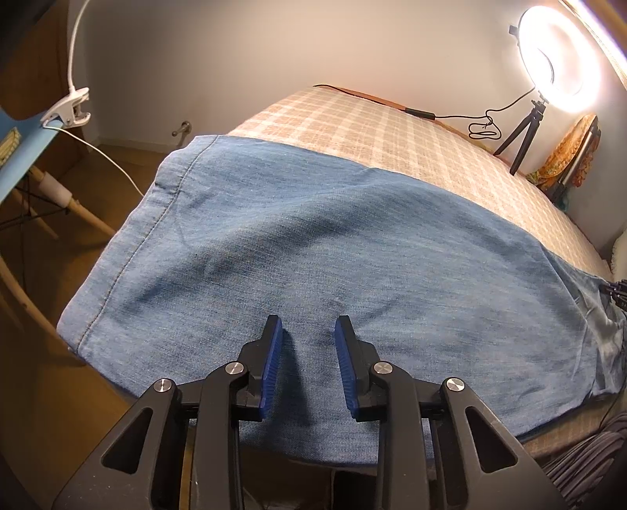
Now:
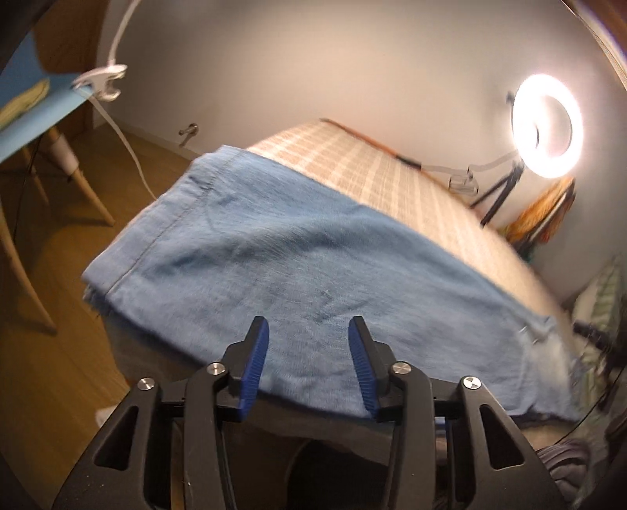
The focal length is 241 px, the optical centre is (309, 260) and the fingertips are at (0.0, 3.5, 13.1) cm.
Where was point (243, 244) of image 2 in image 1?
[215, 258]
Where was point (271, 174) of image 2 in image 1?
[253, 155]
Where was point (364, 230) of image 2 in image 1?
[379, 201]
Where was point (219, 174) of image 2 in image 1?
[188, 172]
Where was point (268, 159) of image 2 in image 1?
[251, 138]
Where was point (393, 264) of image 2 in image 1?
[423, 239]
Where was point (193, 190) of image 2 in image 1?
[161, 198]
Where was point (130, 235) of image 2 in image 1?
[97, 271]
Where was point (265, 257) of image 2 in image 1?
[249, 267]
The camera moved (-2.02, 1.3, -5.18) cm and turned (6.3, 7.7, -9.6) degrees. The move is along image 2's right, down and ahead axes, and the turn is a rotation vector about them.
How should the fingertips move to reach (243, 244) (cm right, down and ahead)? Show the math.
Match in image 1: (215, 258)
Lens distortion: small
Without the rotation = (215, 258) rotated by (-6.3, -7.7, 9.6) degrees = (175, 266)
Disparity in x = 175 - 243 = -68 px
Pixels from centre = 175 - 309 = -134 px
Depth = (focal length × move right - pixels from centre × move ahead) / disparity = (241 × (-2.02) - (-134) × (-5.18)) / (-68) = (-486.82 - 694.12) / (-68) = -1180.94 / (-68) = 17.4 cm
Right of the camera ≈ -5.0 cm
Down from the camera ≈ -1.1 cm
Offset = (right, down, depth) - fingertips = (-5.0, -1.1, 17.4) - (0.0, 3.5, 13.1) = (-5.0, -4.6, 4.3) cm
Between the fingers? no
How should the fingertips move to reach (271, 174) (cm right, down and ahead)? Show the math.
Match in image 1: (253, 155)
Lens distortion: small
Without the rotation = (253, 155) rotated by (-6.3, -7.7, 9.6) degrees = (237, 172)
Disparity in x = 237 - 271 = -34 px
Pixels from centre = 237 - 309 = -72 px
Depth = (focal length × move right - pixels from centre × move ahead) / disparity = (241 × (-2.02) - (-72) × (-5.18)) / (-34) = (-486.82 - 372.96) / (-34) = -859.78 / (-34) = 25.3 cm
Right of the camera ≈ -4.3 cm
Down from the camera ≈ -9.5 cm
Offset = (right, down, depth) - fingertips = (-4.3, -9.5, 25.3) - (0.0, 3.5, 13.1) = (-4.3, -13.0, 12.2) cm
Between the fingers? no
